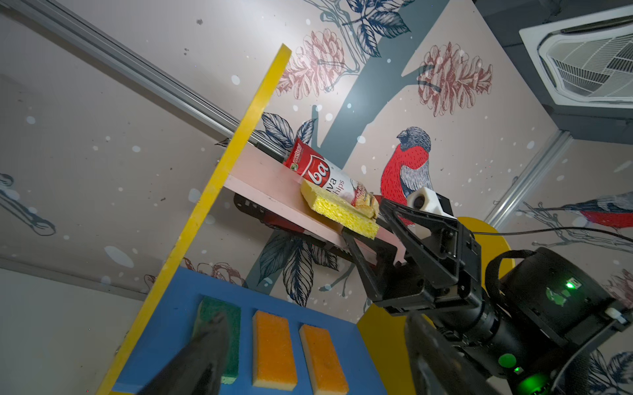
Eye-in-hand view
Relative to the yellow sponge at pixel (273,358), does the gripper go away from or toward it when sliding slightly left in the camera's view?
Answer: toward
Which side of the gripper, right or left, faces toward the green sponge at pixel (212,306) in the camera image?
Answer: left
